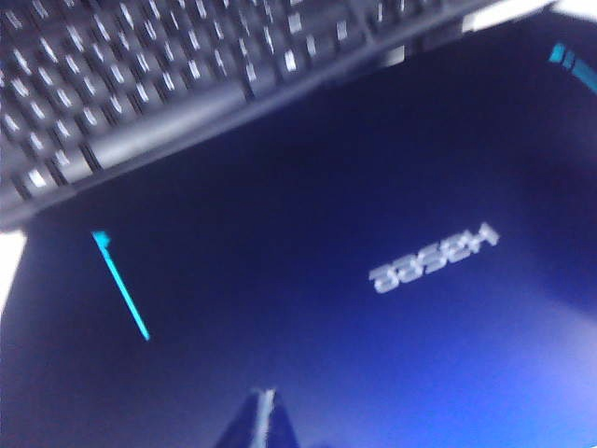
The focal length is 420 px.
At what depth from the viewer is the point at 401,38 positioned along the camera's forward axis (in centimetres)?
29.9

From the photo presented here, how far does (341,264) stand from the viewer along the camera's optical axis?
0.193 meters

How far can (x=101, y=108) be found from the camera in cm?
27.9

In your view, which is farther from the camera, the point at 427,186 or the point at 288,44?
the point at 288,44

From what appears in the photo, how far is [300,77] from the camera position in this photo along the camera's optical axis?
29.1cm

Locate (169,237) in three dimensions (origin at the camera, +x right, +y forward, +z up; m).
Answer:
(-0.072, 0.222, -0.006)

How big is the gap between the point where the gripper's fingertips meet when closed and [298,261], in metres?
0.107

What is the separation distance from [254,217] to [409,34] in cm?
18.3

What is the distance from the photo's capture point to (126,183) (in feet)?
0.862

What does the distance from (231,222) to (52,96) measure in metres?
0.163

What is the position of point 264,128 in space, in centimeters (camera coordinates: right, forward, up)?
(-2.6, 26.0, 5.9)

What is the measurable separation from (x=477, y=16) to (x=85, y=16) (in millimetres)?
271

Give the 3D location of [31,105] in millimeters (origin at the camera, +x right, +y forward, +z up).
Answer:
(-180, 278, 78)

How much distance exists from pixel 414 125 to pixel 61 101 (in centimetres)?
22.6

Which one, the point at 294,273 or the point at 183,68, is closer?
the point at 294,273

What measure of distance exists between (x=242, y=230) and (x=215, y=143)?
0.242 ft

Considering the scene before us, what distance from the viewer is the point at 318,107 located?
261mm

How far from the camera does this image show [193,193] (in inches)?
9.35

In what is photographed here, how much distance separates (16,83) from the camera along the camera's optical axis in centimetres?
27.9

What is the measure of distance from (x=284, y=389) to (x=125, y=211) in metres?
0.143

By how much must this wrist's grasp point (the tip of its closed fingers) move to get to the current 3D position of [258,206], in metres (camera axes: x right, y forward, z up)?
(-0.016, 0.128, 0.048)

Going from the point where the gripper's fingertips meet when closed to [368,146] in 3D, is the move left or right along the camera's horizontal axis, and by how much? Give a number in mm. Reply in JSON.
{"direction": "right", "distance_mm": 44}

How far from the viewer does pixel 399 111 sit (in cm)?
24.3
